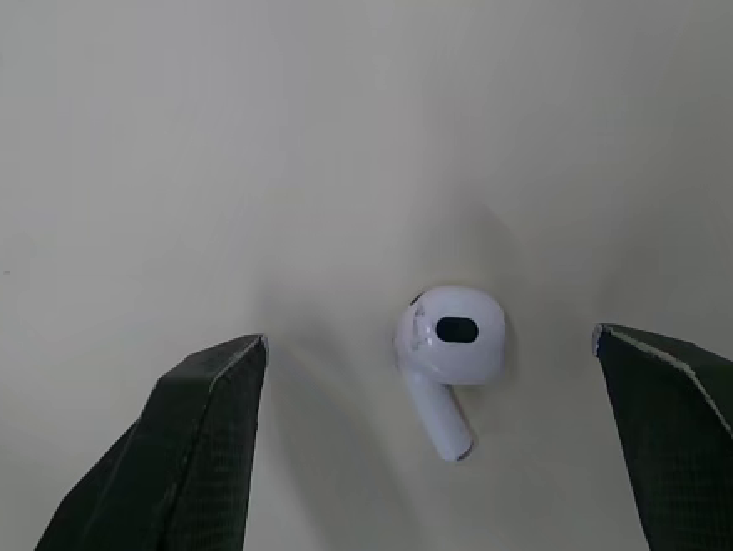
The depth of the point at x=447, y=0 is 9 cm.
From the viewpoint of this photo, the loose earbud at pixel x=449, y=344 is 10 cm away.
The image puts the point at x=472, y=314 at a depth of 10 cm.
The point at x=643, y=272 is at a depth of 10 cm.
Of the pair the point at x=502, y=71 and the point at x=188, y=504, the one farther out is the point at x=502, y=71.
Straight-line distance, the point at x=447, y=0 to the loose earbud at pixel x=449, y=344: 5 cm.
